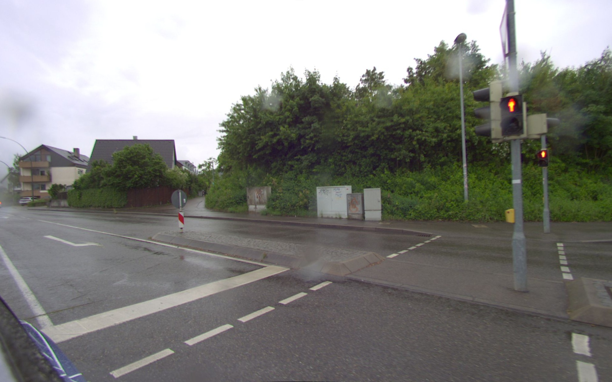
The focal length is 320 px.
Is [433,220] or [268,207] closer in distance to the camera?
[433,220]

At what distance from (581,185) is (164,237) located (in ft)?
62.1

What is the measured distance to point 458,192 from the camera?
14.2 metres

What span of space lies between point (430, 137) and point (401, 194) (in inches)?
134

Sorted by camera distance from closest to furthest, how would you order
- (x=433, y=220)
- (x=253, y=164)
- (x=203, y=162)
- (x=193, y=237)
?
(x=193, y=237) < (x=433, y=220) < (x=253, y=164) < (x=203, y=162)

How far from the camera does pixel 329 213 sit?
1604cm

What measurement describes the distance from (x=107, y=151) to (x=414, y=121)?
4238 cm

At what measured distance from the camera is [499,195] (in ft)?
48.2

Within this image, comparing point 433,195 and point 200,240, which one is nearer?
point 200,240

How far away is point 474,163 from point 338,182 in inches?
306

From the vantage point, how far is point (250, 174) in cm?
2223

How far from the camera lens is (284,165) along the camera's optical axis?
871 inches

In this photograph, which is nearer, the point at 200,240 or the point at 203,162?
the point at 200,240

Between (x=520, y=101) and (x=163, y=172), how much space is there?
29.9 m

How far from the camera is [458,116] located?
17.6m

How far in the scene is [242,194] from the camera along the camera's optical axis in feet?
69.7

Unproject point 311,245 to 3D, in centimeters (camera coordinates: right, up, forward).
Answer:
(55, -283, 1660)

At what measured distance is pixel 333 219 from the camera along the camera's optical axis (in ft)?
51.8

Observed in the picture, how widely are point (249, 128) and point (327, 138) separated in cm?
606

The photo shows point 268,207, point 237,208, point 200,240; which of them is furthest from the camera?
point 237,208

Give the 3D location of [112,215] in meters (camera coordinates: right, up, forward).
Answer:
(-14.33, -1.87, 24.10)

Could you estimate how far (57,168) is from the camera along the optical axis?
6227 cm

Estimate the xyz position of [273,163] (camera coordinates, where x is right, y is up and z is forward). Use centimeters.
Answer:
(-198, 181, 2248)
